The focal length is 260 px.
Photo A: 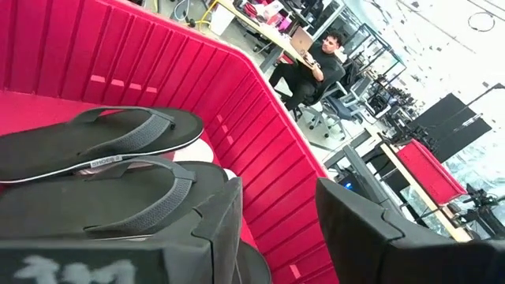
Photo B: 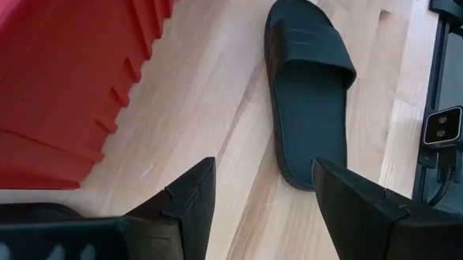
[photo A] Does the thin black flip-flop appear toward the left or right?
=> Left
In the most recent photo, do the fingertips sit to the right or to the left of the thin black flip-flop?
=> Left
